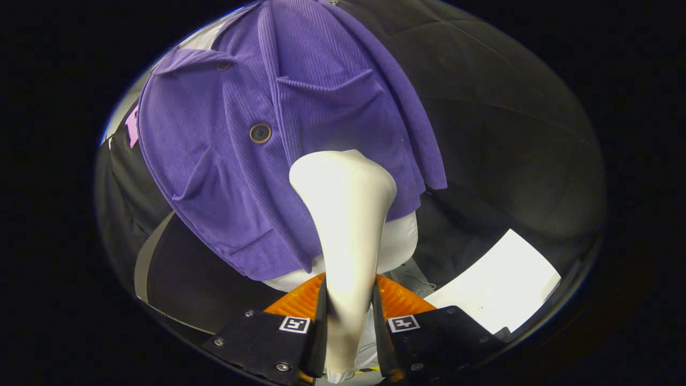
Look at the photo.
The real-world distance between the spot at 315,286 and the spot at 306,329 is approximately 5.5 centimetres.
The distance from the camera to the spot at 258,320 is 5.6 centimetres.
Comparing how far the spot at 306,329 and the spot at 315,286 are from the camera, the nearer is the spot at 306,329.
